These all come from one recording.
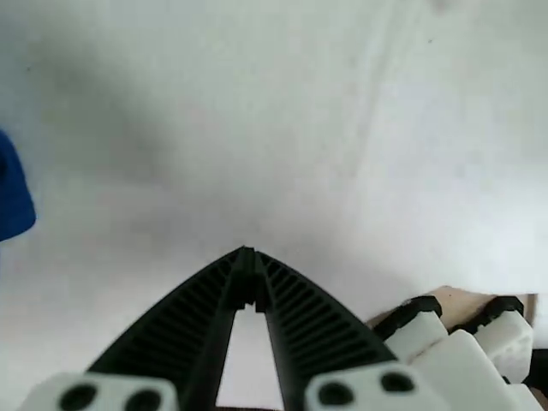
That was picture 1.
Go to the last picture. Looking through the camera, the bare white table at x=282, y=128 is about 140 millimetres away.
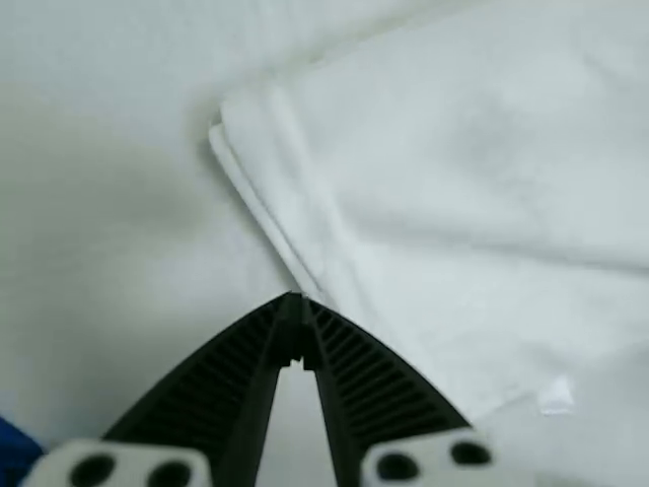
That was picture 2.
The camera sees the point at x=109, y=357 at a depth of 186 millimetres.
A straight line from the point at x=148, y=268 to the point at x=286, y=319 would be 76 millimetres long.
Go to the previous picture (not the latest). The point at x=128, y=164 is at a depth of 137 millimetres.
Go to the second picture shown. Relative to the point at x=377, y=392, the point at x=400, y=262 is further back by 84 millimetres.
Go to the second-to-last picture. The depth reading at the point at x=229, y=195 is 151 millimetres.
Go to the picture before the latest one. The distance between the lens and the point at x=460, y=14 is 129 millimetres.
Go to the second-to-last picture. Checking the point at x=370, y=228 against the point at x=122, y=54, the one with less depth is the point at x=122, y=54.
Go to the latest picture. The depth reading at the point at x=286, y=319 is 120 millimetres.
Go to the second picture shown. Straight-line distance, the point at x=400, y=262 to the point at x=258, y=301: 57 millimetres.
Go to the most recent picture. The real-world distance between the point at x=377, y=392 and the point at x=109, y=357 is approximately 135 millimetres.
